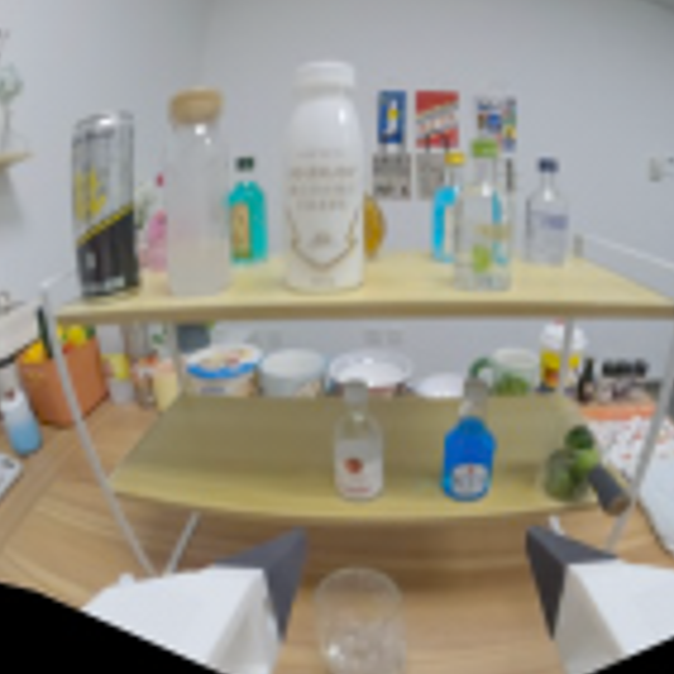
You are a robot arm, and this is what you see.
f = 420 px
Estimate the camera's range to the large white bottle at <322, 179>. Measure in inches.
The depth is 9.3 in.
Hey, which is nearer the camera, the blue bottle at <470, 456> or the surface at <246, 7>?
It looks like the blue bottle at <470, 456> is nearer.
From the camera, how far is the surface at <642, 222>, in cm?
Approximately 176.7 cm.
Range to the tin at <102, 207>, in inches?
It's roughly 10.3 in from the lens.
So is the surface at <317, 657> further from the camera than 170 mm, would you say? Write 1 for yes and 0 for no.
1
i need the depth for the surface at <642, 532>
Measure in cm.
About 38.3 cm.
